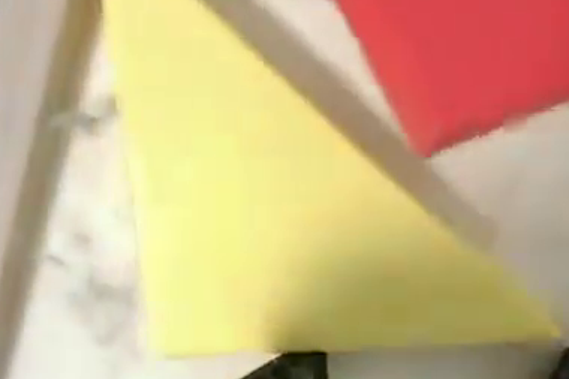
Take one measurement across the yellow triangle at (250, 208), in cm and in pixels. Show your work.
Actual size ≈ 4.8 cm
Opposite edges: (147, 321), (328, 123)
Apparent size = √((328 − 147)² + (321 − 123)²) = 268 px
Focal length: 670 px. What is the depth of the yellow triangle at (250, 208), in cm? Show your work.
Distance from the camera = focal length × actual size ÷ apparent size = 670 × 4.8 ÷ 268 = 12.0 cm
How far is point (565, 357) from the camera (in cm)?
12.2
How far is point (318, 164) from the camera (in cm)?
11.3
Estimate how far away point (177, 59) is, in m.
0.108
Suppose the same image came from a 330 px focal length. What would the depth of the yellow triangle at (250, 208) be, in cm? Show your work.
Distance from the camera = focal length × actual size ÷ apparent size = 330 × 4.8 ÷ 268 = 5.9 cm
